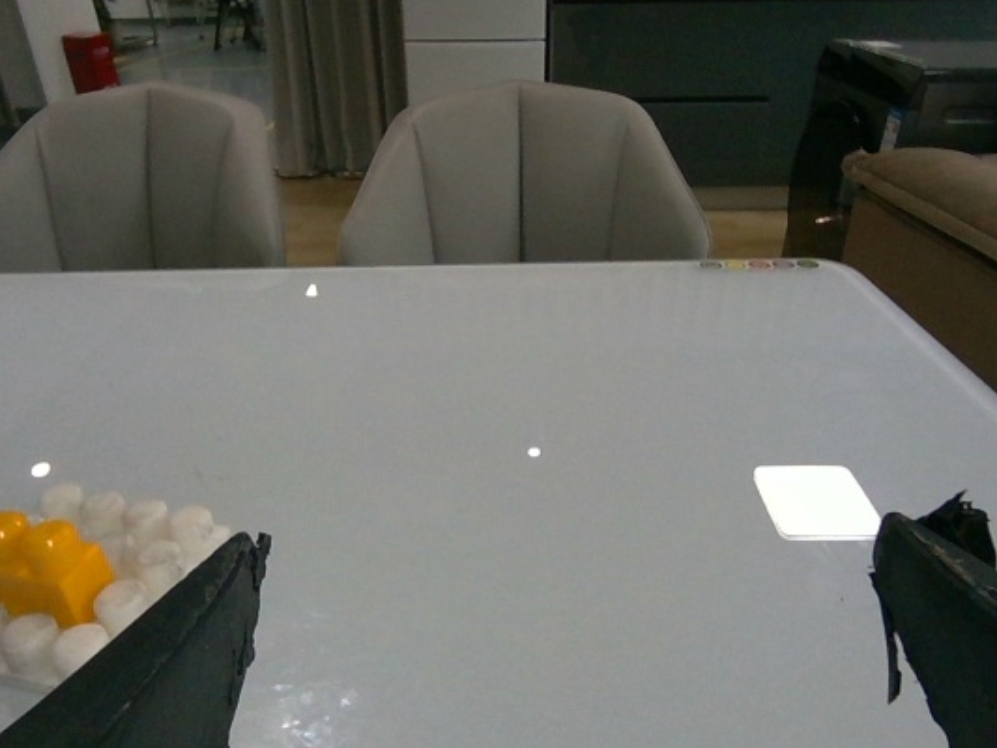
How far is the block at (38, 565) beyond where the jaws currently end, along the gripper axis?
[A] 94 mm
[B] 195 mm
[B]
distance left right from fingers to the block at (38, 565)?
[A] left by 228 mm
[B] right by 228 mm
[A]
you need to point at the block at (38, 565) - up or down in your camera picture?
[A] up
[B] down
[B]
